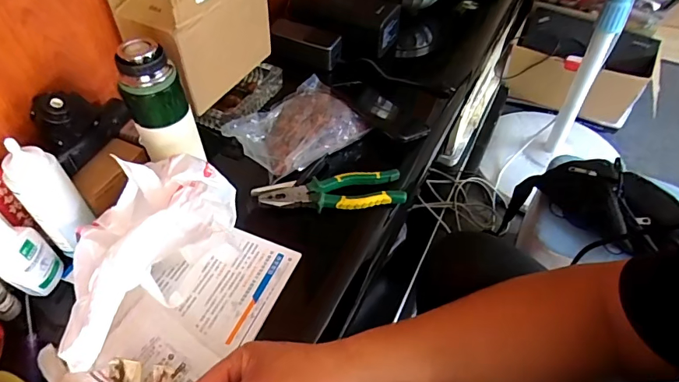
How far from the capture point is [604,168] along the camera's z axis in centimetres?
74.3

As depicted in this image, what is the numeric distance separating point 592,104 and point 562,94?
0.365ft

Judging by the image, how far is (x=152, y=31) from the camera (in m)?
0.55

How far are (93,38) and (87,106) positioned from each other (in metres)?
0.09

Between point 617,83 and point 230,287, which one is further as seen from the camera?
point 617,83

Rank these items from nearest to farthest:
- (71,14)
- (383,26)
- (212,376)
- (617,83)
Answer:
(212,376) < (71,14) < (383,26) < (617,83)

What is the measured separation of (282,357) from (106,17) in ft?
1.60

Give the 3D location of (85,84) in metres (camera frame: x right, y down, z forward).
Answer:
(-0.331, -0.138, 0.575)

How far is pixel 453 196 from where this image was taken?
1017 millimetres

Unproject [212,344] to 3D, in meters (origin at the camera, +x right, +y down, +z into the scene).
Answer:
(-0.132, 0.160, 0.460)

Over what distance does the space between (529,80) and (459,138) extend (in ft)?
1.00

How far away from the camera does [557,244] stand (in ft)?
2.44

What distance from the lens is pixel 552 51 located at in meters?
1.23

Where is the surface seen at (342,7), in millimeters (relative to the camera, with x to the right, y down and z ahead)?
(5, -330, 793)

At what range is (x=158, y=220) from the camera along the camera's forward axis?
41.0cm

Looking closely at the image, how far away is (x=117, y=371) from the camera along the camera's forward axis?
0.41 metres

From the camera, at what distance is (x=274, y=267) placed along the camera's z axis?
52.9 cm

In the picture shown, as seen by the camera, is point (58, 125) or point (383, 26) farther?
point (383, 26)

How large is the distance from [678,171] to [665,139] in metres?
0.12

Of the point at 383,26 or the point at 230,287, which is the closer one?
the point at 230,287

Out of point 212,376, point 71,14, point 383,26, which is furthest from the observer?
point 383,26

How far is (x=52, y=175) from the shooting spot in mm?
468

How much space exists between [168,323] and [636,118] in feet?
4.35
